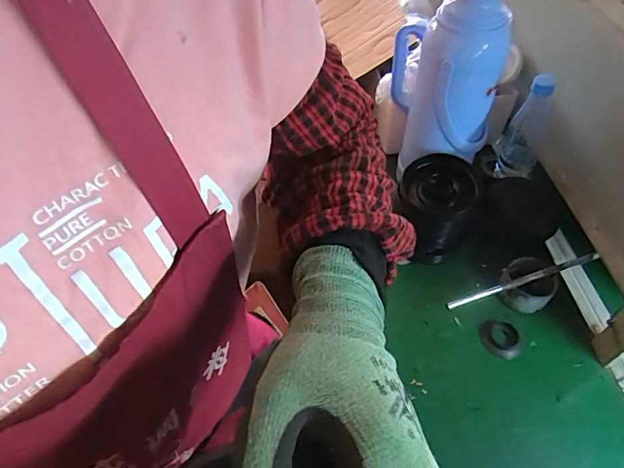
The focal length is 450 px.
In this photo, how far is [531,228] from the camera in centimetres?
72.6

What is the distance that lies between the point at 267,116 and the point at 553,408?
0.58 metres

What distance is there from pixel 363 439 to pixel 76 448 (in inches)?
6.28

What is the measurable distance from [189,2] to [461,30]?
1.631 feet

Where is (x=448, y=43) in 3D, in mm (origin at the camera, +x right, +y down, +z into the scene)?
(191, -265, 621)

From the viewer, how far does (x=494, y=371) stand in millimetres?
654

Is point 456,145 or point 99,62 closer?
point 99,62

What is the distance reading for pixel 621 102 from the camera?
22.67 inches

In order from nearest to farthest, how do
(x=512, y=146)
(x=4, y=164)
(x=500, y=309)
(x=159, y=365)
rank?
(x=4, y=164) → (x=159, y=365) → (x=500, y=309) → (x=512, y=146)

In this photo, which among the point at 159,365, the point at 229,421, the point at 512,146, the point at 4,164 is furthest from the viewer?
the point at 512,146

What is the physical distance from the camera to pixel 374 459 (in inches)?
7.56

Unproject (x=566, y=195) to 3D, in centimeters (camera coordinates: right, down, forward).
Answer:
(41.8, -6.3, 73.0)

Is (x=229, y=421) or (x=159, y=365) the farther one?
(x=229, y=421)

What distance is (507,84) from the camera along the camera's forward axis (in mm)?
818

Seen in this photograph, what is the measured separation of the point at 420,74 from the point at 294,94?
438mm

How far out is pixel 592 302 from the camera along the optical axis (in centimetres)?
69.6

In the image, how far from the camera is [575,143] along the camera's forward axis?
2.242 ft

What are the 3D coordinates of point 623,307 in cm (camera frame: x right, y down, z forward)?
(46.1, 10.8, 65.6)

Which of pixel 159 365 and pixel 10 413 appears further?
pixel 159 365

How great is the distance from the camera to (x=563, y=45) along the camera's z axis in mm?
648

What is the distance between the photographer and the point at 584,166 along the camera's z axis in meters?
0.68

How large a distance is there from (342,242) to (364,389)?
0.327ft

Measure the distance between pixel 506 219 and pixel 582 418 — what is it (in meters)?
0.31
